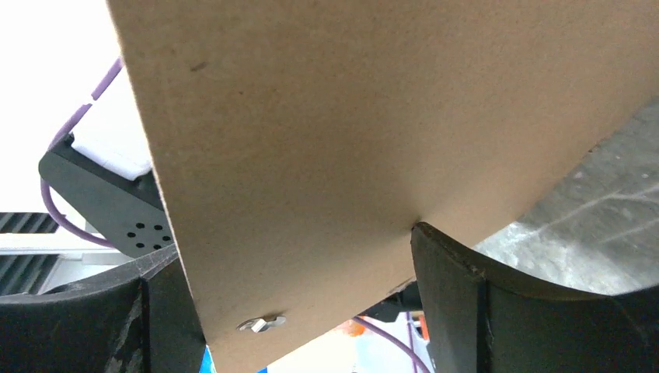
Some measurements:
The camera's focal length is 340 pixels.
[INFO] the brown backing board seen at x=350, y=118 L-R distance from jaws: Right 0.009m
[INFO] the brown backing board camera depth: 0.071m
